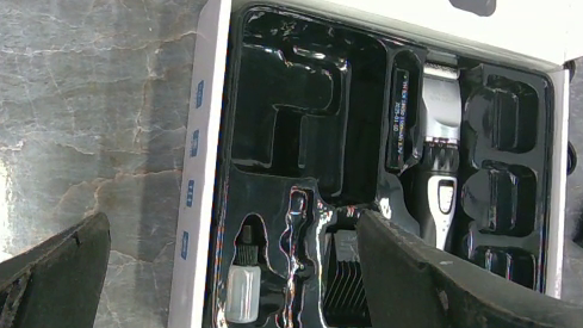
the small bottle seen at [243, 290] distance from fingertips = 12 cm.
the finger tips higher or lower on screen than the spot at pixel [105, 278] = Higher.
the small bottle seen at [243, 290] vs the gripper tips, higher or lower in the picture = Lower.
